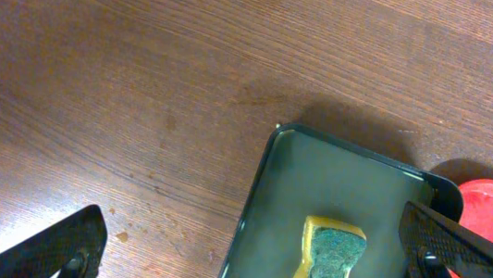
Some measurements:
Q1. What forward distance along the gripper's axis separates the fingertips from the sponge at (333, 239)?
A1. about 13.0 cm

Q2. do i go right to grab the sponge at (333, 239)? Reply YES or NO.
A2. YES

